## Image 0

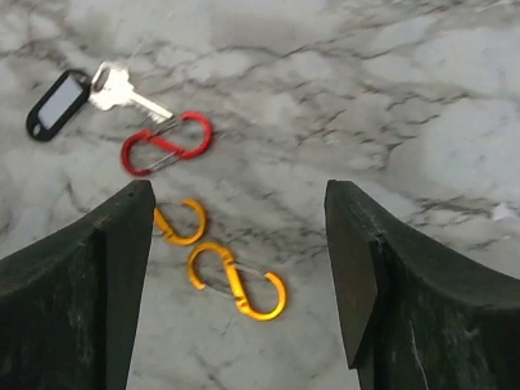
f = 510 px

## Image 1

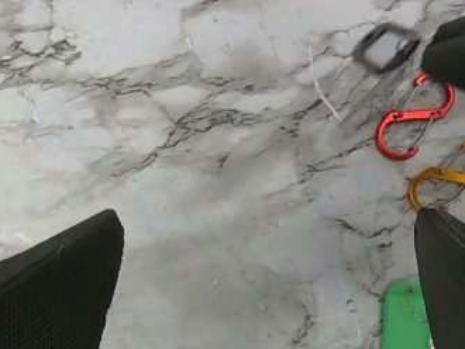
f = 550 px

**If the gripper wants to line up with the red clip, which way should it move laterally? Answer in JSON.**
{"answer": "right"}

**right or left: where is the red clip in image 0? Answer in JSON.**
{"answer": "left"}

